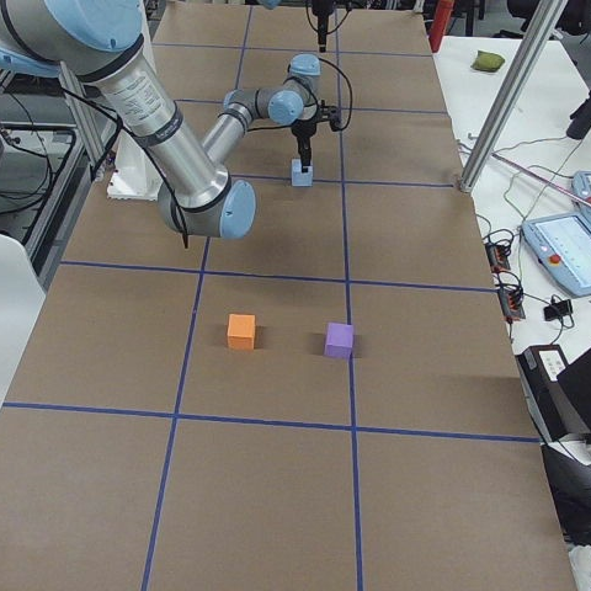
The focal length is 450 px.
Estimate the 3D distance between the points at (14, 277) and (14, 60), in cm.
102.1
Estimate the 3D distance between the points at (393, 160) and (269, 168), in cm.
41.7
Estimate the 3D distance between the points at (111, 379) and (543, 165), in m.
1.645
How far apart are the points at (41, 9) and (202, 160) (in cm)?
31.9
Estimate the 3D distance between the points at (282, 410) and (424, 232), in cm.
69.3
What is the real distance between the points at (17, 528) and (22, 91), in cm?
322.7
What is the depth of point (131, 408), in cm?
102.8
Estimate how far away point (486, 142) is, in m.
1.283
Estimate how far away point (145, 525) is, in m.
0.895
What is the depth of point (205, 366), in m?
1.088
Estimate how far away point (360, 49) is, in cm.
194.5
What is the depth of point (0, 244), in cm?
141.8
